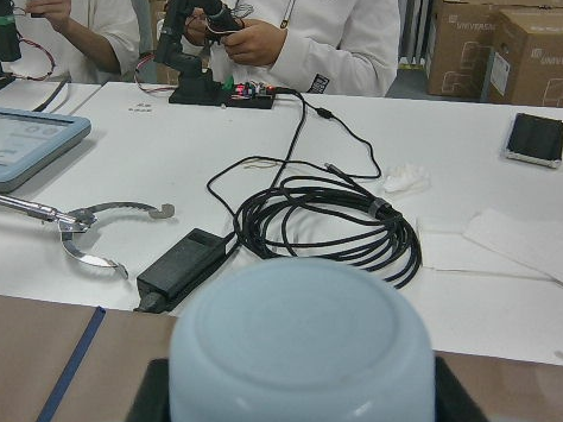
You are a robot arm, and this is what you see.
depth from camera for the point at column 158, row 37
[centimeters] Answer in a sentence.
The depth of the point at column 158, row 37 is 102 cm.
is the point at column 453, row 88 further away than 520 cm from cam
No.
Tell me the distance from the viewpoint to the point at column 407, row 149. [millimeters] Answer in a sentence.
Looking through the camera, the point at column 407, row 149 is about 892 mm away.
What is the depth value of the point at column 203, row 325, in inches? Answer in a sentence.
From the lens, the point at column 203, row 325 is about 5 in away.
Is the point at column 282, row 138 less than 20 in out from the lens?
No.
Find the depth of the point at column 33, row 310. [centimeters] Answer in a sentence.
The z-distance from the camera to the point at column 33, row 310 is 48 cm.
